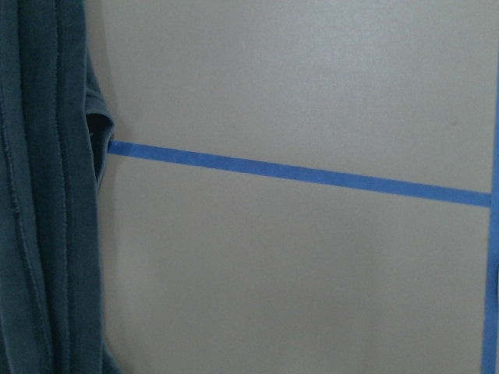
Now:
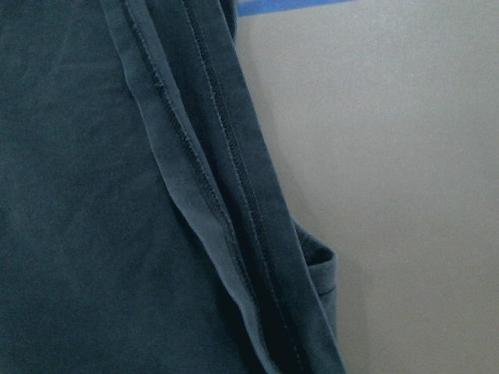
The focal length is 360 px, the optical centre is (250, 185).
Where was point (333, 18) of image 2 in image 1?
[188, 179]
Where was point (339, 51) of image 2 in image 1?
[185, 209]
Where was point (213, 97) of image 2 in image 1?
[64, 229]
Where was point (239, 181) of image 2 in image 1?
[67, 313]
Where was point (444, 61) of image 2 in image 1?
[263, 241]
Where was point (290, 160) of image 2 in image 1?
[121, 296]
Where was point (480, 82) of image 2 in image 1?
[286, 265]
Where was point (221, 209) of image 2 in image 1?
[44, 336]
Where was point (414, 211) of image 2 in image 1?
[208, 362]
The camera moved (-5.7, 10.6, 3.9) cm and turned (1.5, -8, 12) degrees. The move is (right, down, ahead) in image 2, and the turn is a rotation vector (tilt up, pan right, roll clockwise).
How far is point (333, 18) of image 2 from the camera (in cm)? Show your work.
In image 1: (188, 179)
Lens distortion: small
With the camera's turn undone = (188, 179) rotated by (-1.5, 8, -12) degrees = (240, 196)
Parallax in y = 196 - 18 = 178 px
Pixels from centre = 196 - 185 = 11 px
Depth = (focal length * move down - pixels from centre * move ahead) / parallax = (360 * 10.6 - 11 * 3.9) / 178 = (3816 - 42.9) / 178 = 3773.1 / 178 = 21.2 cm
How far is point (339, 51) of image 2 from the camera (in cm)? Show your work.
In image 1: (185, 209)
Lens distortion: small
With the camera's turn undone = (185, 209) rotated by (-1.5, 8, -12) degrees = (243, 226)
Parallax in y = 226 - 51 = 175 px
Pixels from centre = 226 - 185 = 41 px
Depth = (focal length * move down - pixels from centre * move ahead) / parallax = (360 * 10.6 - 41 * 3.9) / 175 = (3816 - 159.9) / 175 = 3656.1 / 175 = 20.9 cm
